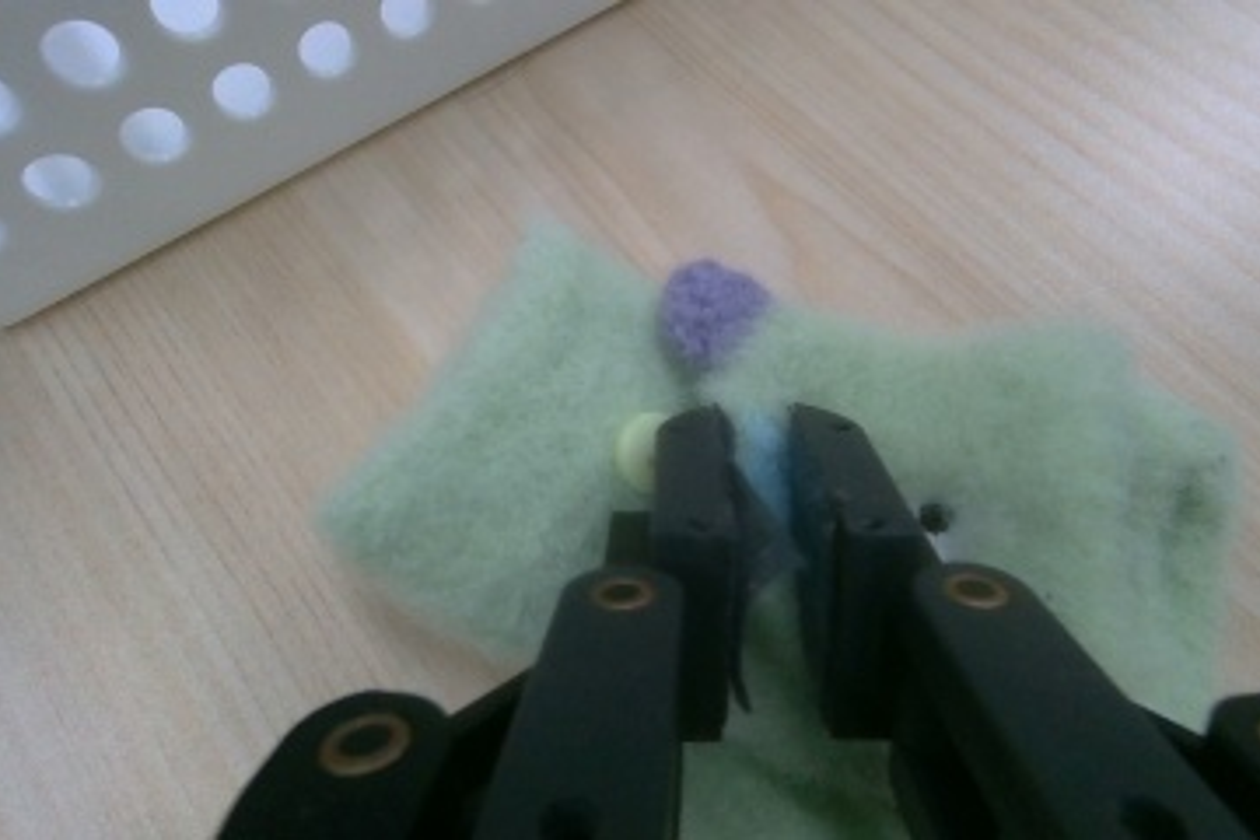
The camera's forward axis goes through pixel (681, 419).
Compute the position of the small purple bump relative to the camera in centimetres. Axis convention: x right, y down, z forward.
(0.5, -1.5, 10.5)

